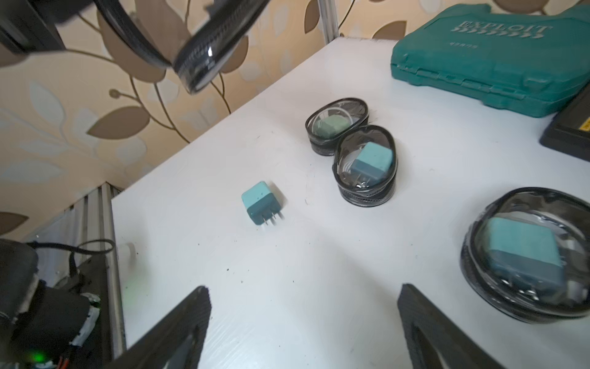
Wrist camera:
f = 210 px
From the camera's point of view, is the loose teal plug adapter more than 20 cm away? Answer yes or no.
yes
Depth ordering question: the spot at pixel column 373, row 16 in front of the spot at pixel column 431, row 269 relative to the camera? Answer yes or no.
no
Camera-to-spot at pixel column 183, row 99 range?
50.9 cm
